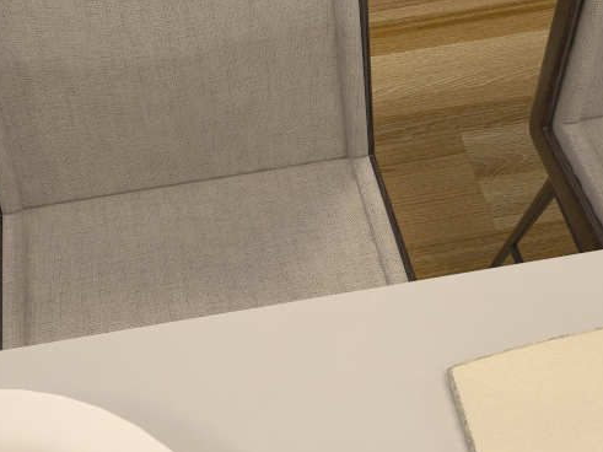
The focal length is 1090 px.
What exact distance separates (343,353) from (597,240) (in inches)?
19.8

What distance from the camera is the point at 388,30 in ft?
6.26

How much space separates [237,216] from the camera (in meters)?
1.11

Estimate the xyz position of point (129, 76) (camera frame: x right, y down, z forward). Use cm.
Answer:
(-16, -14, 100)

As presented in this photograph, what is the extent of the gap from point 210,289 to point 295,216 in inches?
4.8

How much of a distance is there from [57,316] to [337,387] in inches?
17.8

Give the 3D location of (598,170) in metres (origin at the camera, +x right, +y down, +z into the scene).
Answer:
(0.30, -0.06, 1.12)

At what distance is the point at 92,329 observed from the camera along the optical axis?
3.36 feet

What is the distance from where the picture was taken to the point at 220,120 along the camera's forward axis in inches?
42.1

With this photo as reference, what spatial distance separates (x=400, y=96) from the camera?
1.81 m

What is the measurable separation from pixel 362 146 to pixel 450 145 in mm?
652

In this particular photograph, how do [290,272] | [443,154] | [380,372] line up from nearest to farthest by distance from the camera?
[380,372]
[290,272]
[443,154]

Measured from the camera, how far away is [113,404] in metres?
0.66

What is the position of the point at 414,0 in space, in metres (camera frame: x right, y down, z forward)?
(0.20, -0.41, 1.95)

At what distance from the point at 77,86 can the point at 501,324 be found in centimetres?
50

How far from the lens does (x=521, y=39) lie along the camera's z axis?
189cm

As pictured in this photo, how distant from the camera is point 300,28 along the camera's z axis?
101 centimetres

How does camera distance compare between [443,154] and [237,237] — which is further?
[443,154]

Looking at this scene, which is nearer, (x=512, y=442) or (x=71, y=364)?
(x=512, y=442)

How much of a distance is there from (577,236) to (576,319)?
1.57ft

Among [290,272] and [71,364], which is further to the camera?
[290,272]

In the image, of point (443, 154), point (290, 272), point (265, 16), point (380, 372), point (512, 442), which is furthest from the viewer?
point (443, 154)

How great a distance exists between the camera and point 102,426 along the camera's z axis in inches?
24.1
